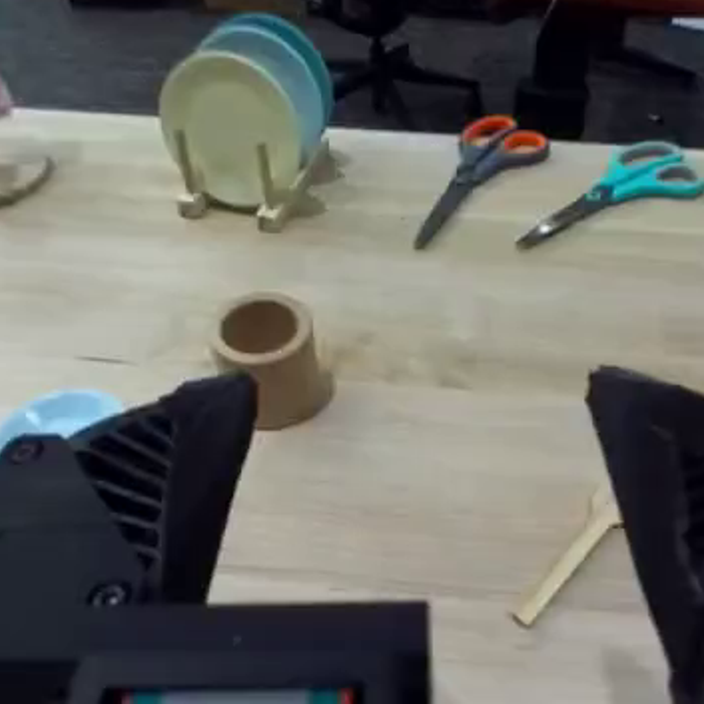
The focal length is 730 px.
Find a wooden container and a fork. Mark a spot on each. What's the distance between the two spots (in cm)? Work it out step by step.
Wooden container: pixel (266, 355), depth ≈ 39.4 cm
Fork: pixel (569, 557), depth ≈ 37.2 cm
Offset in the image plane ≈ 18.9 cm
Depth offset = 39.4 - 37.2 = 2.2 cm
Distance = √(offset in the image plane² + depth offset²) = √(18.9² + 2.2²) = 19.0 cm
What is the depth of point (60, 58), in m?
2.636
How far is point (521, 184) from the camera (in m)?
0.622
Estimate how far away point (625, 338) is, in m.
0.490
